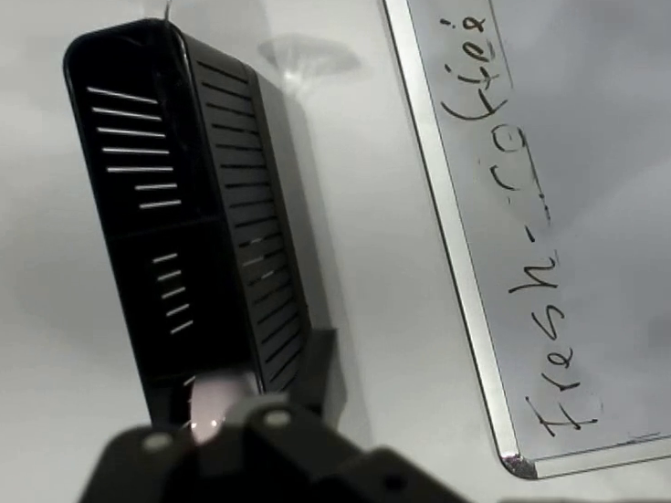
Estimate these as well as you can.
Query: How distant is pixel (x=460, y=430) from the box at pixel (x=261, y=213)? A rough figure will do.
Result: 18 centimeters
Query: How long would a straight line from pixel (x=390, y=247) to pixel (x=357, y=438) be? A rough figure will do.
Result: 13 centimeters
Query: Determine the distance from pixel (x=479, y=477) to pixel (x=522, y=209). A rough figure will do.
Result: 17 centimeters
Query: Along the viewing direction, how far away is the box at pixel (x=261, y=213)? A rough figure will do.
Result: 38 centimeters
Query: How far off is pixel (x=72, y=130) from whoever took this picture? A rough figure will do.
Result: 45 centimeters
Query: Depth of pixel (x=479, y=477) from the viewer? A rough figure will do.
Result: 41 centimeters
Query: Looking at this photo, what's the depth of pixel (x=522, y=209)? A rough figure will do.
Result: 39 centimeters
